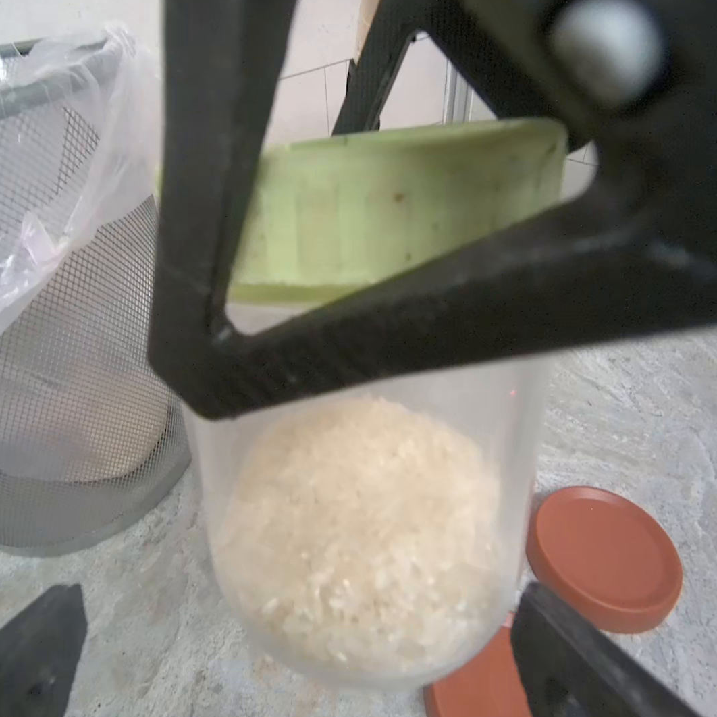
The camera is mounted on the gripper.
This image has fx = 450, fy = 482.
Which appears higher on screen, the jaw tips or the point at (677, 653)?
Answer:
The jaw tips.
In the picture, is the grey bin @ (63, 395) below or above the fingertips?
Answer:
Above.
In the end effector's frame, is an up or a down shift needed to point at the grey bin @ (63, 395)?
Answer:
Down.
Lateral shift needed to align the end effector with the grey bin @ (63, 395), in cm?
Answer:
Left 15.8cm.
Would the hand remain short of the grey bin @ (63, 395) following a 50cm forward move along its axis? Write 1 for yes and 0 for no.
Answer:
0
